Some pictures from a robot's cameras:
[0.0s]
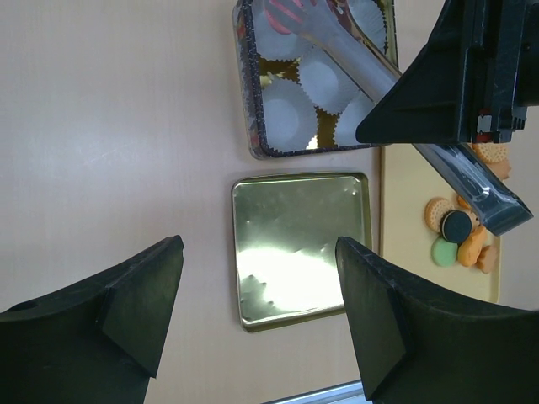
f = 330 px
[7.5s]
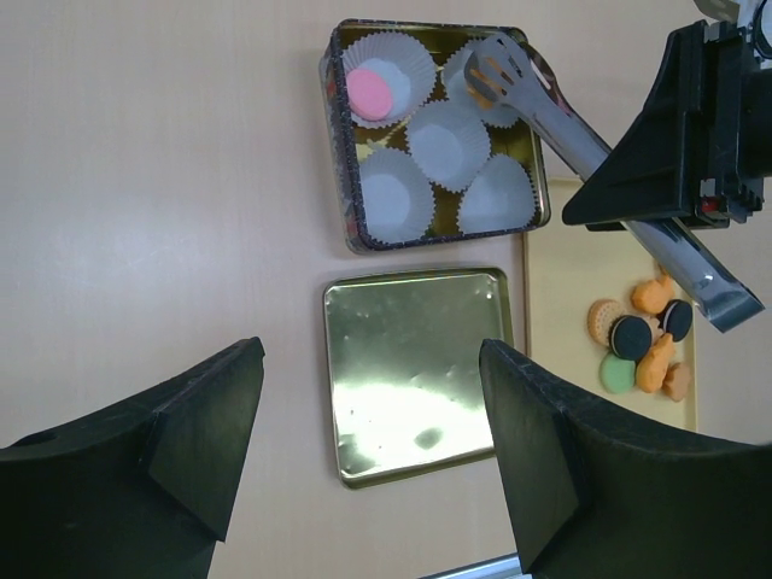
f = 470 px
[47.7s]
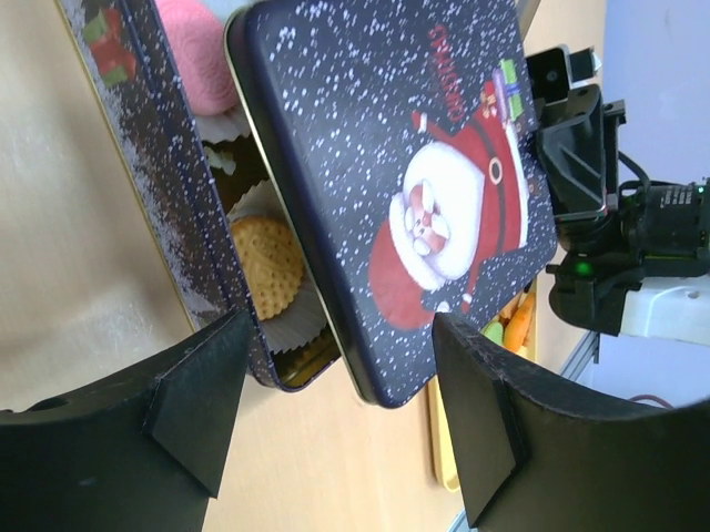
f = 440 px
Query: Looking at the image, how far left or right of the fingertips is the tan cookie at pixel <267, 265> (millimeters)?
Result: Should be 35 mm to the left.
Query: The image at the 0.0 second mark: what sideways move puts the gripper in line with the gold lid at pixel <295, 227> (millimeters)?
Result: 34 mm to the right, roughly.
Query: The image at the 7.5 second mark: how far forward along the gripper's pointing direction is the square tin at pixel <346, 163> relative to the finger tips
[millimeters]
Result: Approx. 218 mm.
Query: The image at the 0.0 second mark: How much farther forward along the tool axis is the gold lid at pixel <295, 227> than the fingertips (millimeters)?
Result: Around 145 mm to go.
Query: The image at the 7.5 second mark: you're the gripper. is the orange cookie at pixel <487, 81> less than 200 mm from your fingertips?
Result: no
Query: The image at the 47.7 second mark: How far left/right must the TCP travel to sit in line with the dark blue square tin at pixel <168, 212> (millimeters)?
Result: Looks like 62 mm to the left.
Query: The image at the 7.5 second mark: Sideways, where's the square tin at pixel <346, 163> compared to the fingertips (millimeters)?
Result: 25 mm to the left, approximately.
